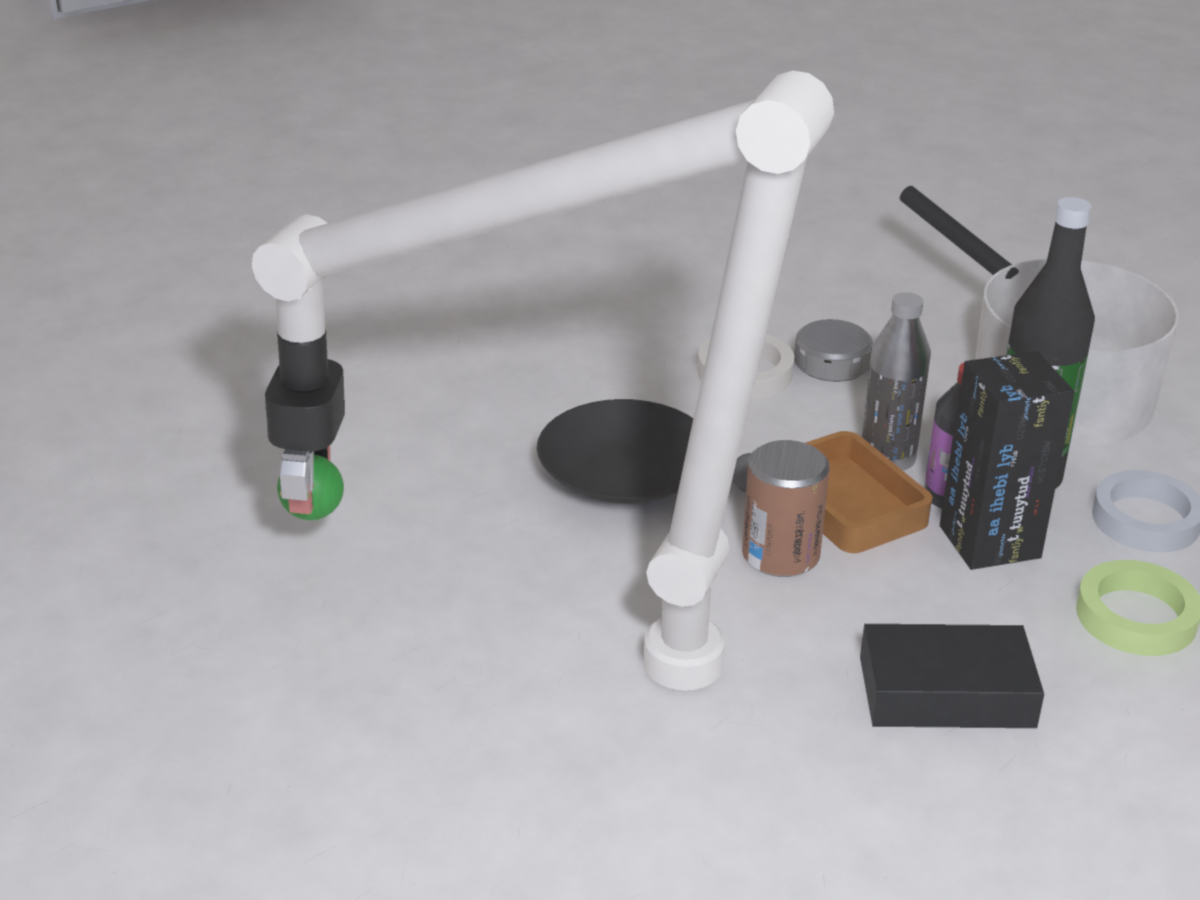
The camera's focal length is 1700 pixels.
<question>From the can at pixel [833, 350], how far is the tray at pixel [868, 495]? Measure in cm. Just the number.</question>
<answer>23</answer>
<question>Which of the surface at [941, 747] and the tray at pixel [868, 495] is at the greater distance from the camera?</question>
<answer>tray at pixel [868, 495]</answer>
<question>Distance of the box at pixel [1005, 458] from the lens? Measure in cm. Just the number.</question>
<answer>153</answer>
